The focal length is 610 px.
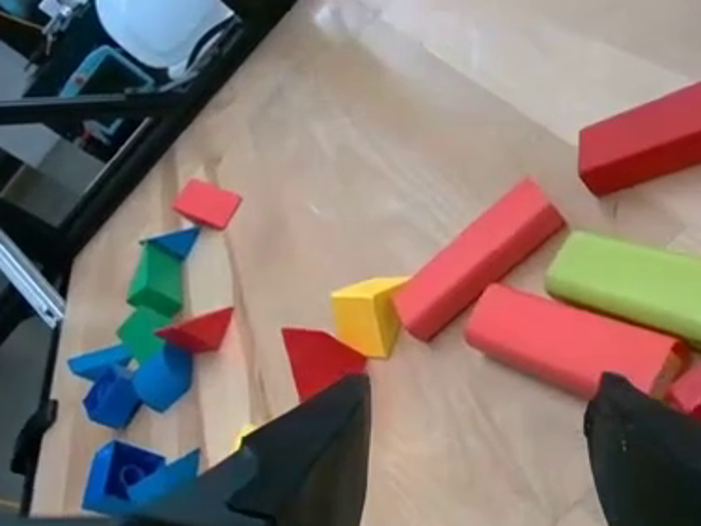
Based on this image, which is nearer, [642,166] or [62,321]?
[642,166]

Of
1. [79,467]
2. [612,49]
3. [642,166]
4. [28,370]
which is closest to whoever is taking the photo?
[642,166]

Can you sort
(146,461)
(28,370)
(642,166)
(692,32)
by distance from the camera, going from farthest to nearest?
(28,370)
(146,461)
(692,32)
(642,166)

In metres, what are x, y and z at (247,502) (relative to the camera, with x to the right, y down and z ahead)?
(-0.010, 0.024, 0.061)

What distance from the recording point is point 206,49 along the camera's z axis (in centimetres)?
81.1

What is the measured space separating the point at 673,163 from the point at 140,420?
1.145ft

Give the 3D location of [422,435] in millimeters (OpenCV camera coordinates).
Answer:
(28, 66, 226)

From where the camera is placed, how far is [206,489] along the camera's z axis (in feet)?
0.210

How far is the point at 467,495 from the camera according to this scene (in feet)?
0.647

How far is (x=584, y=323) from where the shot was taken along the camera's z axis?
183mm

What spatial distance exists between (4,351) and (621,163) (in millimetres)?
899

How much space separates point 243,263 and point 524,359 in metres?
0.261

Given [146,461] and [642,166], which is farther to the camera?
[146,461]

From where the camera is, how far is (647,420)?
0.080m

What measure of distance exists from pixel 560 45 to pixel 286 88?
30.3cm

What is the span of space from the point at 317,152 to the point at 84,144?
2.784 metres

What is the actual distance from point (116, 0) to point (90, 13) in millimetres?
531

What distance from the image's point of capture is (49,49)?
2755 millimetres

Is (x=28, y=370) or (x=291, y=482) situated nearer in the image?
(x=291, y=482)

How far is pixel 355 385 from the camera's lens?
9.8cm

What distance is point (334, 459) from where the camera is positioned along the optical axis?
7.6 centimetres

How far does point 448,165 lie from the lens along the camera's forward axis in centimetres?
30.8

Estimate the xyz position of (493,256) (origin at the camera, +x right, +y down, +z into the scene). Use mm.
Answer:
(57, -3, 233)
